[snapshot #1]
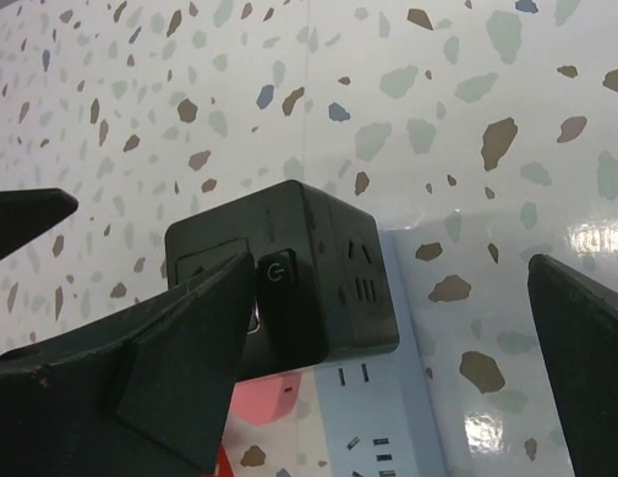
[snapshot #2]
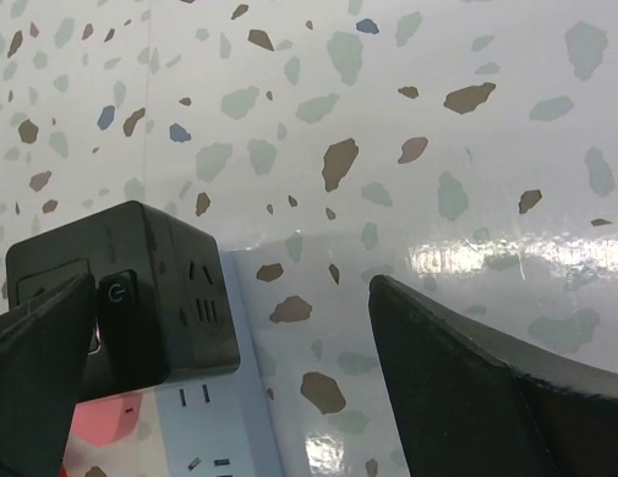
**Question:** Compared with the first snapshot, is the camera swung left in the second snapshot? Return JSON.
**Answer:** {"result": "no"}

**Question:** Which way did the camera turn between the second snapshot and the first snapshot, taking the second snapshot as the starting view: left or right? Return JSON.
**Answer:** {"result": "left"}

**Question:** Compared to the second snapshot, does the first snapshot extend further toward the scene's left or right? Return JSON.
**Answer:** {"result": "left"}

